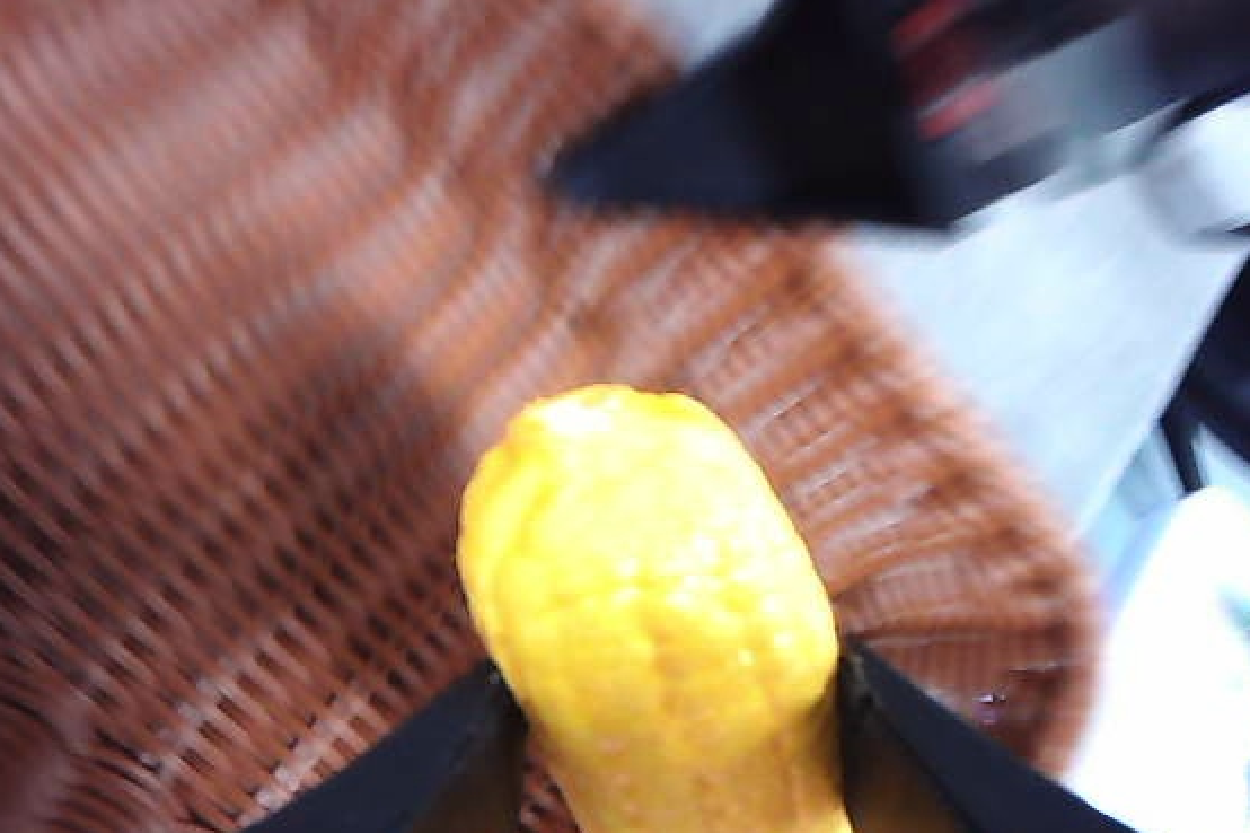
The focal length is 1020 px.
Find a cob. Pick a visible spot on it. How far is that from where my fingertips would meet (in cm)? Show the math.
Where the fingertips would meet: pixel (682, 676), depth: about 13.3 cm
Cob: pixel (655, 606), depth: about 11.5 cm
Forward = object depth - fingertip depth = 11.5 - 13.3 = -1.8 cm
Right of the fingertips: about -0.3 cm
Down from the fingertips: about -1.1 cm
Total distance = sqrt(forward^2 + right^2 + down^2) = sqrt((-1.8)^2 + (-0.3)^2 + (-1.1)^2) = 2.1 cm
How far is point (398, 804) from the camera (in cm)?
10.3
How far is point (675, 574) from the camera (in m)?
0.115
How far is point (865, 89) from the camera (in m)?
0.196
